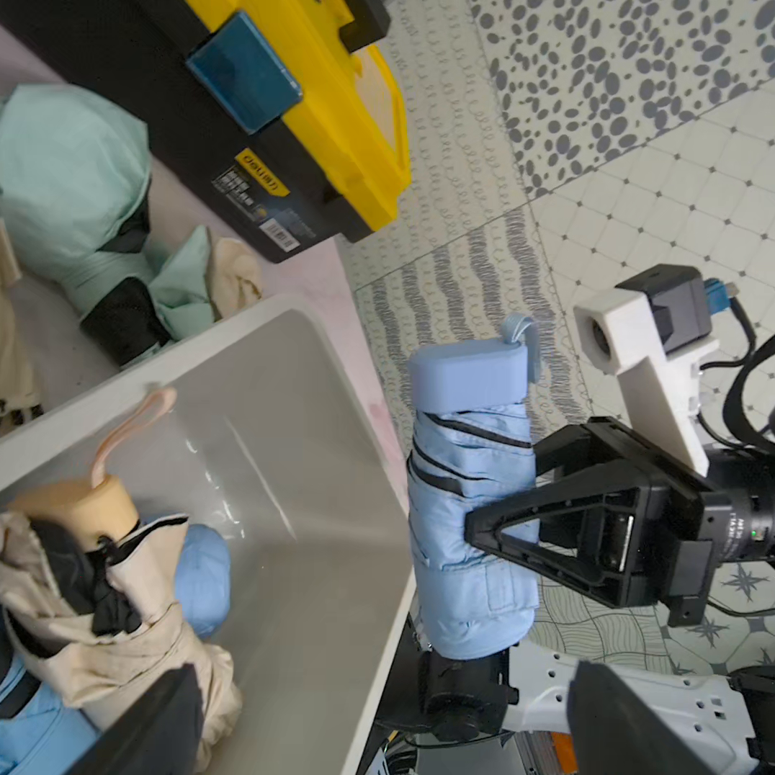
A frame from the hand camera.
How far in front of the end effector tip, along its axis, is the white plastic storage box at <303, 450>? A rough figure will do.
10 inches from the fingertips.

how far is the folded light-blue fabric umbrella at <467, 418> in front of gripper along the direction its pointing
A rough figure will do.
6 inches or so.

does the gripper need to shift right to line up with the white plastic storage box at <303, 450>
No.

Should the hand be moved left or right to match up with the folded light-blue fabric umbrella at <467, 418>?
My answer: right.

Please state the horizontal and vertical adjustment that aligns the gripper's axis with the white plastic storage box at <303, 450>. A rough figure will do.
It's 2 inches to the left and 4 inches down in the gripper's frame.

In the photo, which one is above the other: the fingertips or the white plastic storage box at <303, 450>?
In the photo, the white plastic storage box at <303, 450> is above the fingertips.

